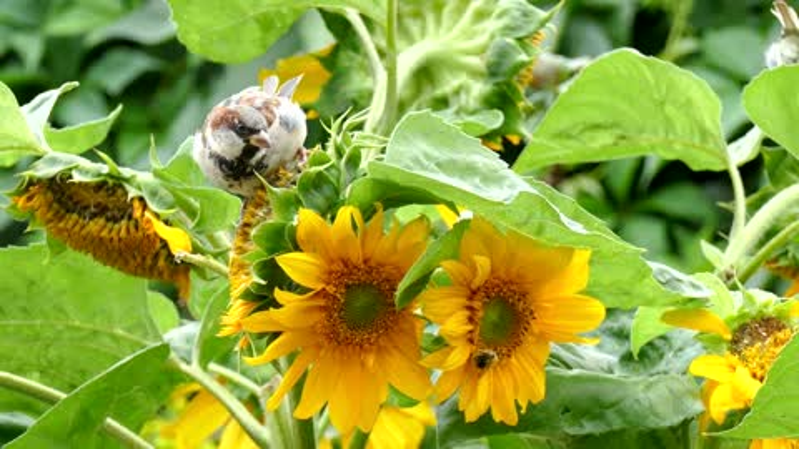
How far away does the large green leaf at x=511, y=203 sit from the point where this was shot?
Approximately 121 centimetres
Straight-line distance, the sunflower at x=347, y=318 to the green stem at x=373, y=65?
Approximately 23 centimetres
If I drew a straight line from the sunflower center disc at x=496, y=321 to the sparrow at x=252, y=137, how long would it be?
Approximately 16 centimetres
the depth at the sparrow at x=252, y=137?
Approximately 129 centimetres
